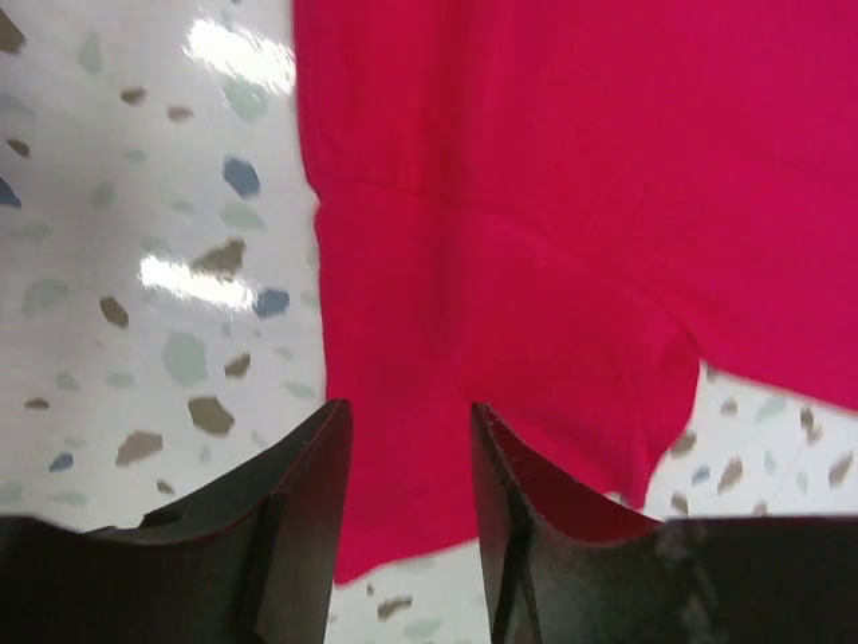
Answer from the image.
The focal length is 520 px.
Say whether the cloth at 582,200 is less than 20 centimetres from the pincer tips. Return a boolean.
true
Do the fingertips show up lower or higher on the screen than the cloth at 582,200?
lower
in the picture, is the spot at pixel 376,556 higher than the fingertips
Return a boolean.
false
